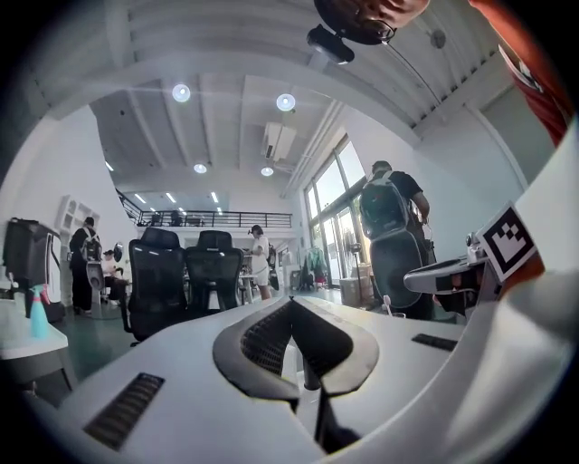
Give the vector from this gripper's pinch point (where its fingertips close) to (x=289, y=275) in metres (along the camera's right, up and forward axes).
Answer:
(0.028, -2.016, 5.862)

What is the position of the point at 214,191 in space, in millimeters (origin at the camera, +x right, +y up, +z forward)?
(-3774, 1905, 6334)

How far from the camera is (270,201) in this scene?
23.691 ft

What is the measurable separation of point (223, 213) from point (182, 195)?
2.560m

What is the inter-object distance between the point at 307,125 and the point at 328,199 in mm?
3039

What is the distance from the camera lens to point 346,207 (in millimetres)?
3992

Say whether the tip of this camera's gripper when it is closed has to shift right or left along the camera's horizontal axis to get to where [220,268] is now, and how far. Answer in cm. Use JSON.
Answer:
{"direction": "left", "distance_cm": 61.7}

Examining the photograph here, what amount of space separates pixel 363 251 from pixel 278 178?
19.621 ft

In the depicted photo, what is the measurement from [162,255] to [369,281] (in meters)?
3.134

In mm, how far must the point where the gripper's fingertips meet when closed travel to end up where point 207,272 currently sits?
1235

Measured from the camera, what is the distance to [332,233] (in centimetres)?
463.2

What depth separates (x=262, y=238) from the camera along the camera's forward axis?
2540mm

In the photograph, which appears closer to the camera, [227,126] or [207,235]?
[207,235]

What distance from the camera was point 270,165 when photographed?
6.347 m

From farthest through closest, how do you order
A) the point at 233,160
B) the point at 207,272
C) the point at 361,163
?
1. the point at 233,160
2. the point at 361,163
3. the point at 207,272

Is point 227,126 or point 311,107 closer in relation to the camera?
point 311,107

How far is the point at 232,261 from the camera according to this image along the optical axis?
1.168 metres

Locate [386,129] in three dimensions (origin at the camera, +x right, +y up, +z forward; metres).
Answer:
(2.039, 2.091, 2.112)

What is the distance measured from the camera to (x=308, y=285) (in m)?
4.949

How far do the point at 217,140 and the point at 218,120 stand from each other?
0.993m

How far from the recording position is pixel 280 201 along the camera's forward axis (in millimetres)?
7398

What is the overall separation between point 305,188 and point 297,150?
1.809m

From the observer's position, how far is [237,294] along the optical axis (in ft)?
3.925

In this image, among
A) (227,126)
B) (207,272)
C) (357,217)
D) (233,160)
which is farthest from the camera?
(233,160)

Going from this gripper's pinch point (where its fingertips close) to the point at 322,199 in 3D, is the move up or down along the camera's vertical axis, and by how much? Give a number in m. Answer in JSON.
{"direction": "up", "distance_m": 1.227}

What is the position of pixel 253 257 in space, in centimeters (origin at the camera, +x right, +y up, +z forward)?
(-66.0, -53.6, 247.8)

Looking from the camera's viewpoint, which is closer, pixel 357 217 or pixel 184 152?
pixel 357 217
